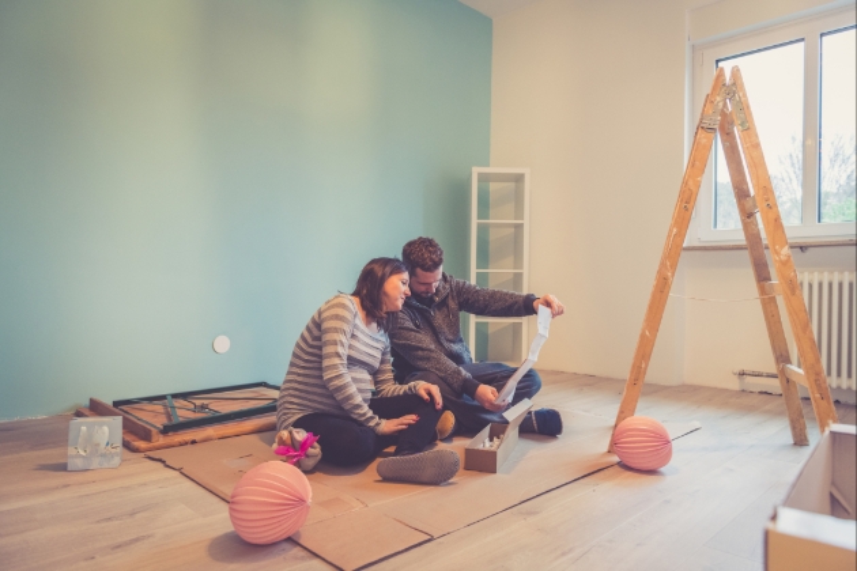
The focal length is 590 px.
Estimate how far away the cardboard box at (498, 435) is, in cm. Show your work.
Opposite edges: (528, 398), (472, 470)
Physical span ≈ 28.6 cm
Span in the image = √((528 − 472)² + (470 − 398)²) = 91 px
Depth = focal length × physical span / span in the image = 590 × 28.6 / 91 = 185.4 cm
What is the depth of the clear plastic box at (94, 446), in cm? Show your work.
Opposite edges: (68, 443), (122, 443)
Physical span ≈ 16.6 cm
Span in the image = 122 − 68 = 54 px
Depth = focal length × physical span / span in the image = 590 × 16.6 / 54 = 181.4 cm
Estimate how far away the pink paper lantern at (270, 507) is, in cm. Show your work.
Opposite edges: (270, 460), (270, 543)
Physical span ≈ 17.4 cm
Span in the image = 543 − 460 = 83 px
Depth = focal length × physical span / span in the image = 590 × 17.4 / 83 = 123.7 cm
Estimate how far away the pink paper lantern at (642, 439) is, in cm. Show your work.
Opposite edges: (612, 443), (671, 444)
Physical span ≈ 17.7 cm
Span in the image = √((671 − 612)² + (444 − 443)²) = 59 px
Depth = focal length × physical span / span in the image = 590 × 17.7 / 59 = 177.0 cm
